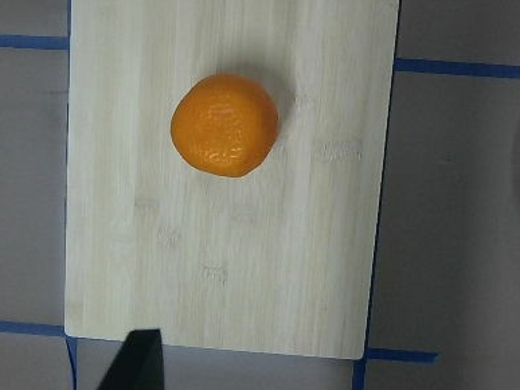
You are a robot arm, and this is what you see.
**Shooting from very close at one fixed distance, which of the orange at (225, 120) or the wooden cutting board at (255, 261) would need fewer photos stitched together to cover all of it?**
the orange

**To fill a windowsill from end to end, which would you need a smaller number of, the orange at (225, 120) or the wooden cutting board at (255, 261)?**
the wooden cutting board

